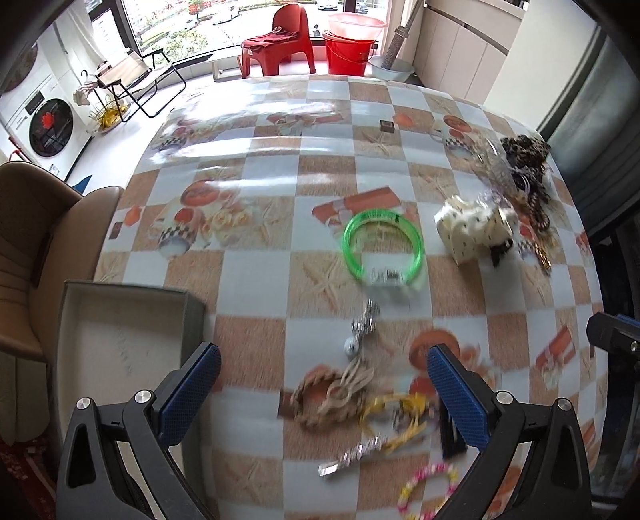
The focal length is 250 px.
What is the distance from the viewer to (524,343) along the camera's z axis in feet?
0.665

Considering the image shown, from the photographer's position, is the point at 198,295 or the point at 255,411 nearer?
the point at 255,411

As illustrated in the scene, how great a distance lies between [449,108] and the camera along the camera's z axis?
0.320 m

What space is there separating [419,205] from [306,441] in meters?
0.263

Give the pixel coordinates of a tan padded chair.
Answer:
(28, 224)

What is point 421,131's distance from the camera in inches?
11.70

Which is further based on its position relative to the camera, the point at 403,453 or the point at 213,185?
the point at 213,185

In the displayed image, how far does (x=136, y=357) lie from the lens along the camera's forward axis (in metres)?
0.187

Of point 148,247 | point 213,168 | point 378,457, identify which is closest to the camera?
point 378,457

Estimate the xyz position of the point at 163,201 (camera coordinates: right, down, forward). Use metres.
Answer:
(-0.201, -0.090, 0.256)

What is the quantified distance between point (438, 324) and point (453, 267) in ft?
0.206

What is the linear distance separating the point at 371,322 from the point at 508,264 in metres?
0.188

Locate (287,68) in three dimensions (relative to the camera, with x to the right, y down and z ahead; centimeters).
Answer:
(-26.1, -150.0, 133.0)

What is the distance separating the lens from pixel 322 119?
0.298 meters

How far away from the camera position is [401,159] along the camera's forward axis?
27.8 centimetres

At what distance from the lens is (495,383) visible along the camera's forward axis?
19.0 centimetres

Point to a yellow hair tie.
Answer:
(400,412)

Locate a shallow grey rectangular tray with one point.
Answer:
(120,344)

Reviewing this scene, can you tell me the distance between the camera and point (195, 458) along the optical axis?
0.154 m

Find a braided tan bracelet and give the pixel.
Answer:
(320, 400)

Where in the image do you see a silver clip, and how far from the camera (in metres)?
(352, 456), 0.167 metres

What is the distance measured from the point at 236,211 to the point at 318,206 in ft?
0.289

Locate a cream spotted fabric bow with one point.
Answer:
[472,232]
